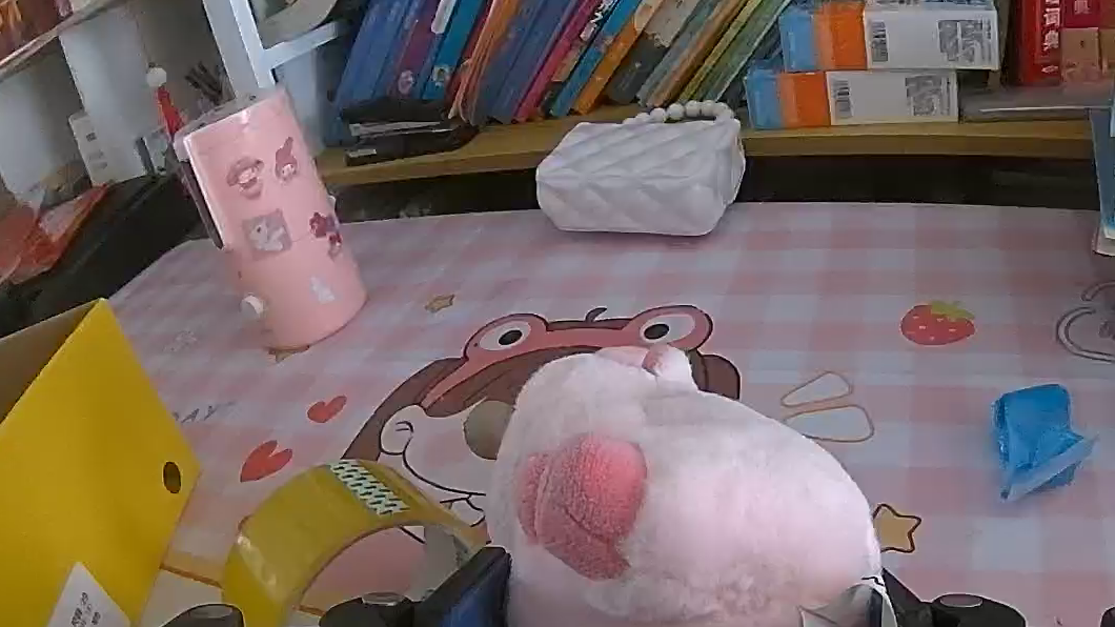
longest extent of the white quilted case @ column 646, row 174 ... 0.130 meters.
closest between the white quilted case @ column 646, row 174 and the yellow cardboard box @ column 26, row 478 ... The yellow cardboard box.
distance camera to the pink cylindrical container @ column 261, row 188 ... 0.415 meters.
